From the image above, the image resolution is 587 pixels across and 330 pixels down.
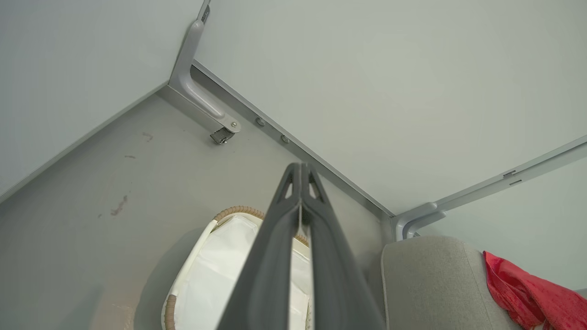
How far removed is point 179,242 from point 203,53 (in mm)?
497

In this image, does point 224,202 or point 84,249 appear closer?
point 84,249

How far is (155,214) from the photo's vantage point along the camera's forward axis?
0.451 metres

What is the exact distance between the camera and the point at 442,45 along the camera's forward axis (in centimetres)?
49.8

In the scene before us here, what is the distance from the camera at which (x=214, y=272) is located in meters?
0.408

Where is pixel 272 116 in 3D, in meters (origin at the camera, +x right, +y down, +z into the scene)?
(-0.072, -0.129, 0.712)

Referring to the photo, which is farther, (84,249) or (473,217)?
(473,217)

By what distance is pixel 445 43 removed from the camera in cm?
49.5

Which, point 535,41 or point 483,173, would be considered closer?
point 535,41

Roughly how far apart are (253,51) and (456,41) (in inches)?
19.01

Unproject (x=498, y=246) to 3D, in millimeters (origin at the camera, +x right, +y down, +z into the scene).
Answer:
(876, 392, 923)

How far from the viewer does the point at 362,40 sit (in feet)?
1.721

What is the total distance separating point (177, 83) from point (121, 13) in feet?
0.915

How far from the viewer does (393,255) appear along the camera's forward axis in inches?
24.67

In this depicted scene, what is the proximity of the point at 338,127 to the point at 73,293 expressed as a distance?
2.227 feet

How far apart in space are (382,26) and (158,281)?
0.696 m

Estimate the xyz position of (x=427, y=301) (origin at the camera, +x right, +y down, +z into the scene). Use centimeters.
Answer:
(29.8, 33.0, 48.9)

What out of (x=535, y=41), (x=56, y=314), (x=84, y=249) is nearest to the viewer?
(x=56, y=314)

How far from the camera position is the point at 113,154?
1.502ft

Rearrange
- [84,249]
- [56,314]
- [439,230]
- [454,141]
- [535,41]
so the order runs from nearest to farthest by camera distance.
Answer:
[56,314] < [84,249] < [535,41] < [454,141] < [439,230]

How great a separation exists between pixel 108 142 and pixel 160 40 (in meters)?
0.251

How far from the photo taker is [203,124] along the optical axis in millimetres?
641

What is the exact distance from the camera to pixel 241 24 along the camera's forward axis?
551 millimetres
